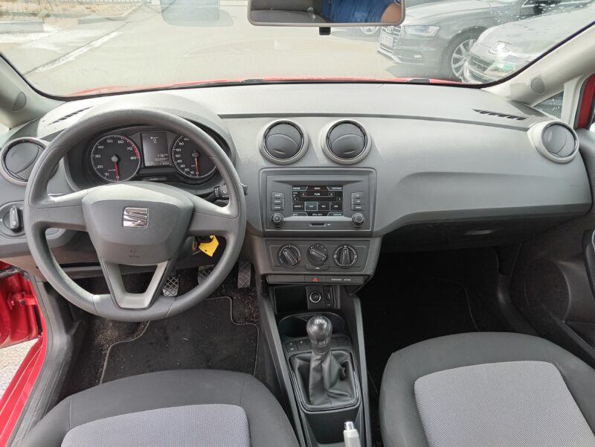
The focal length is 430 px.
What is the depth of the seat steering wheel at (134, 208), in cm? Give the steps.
Edge pixels: (23, 214), (246, 214)
True size ~ 40.0 cm
Size in pixels = 246 - 23 = 223 px
Depth = focal length * true size / size in pixels = 430 * 40.0 / 223 = 77.1 cm
